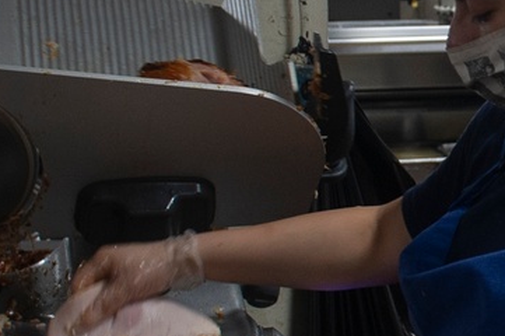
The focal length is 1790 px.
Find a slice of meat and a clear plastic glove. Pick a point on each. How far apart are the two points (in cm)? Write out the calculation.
Slice of meat: at (134, 326), depth ≈ 181.7 cm
Clear plastic glove: at (129, 279), depth ≈ 188.6 cm
Difference across the image ≈ 4.3 cm
Depth difference = 188.6 - 181.7 = 6.9 cm
Straight-line distance = √(difference across the image² + depth difference²) = √(4.3² + 6.9²) = 8.1 cm
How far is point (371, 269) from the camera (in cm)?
201.8
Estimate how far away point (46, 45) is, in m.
2.287
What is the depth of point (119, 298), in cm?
185.0
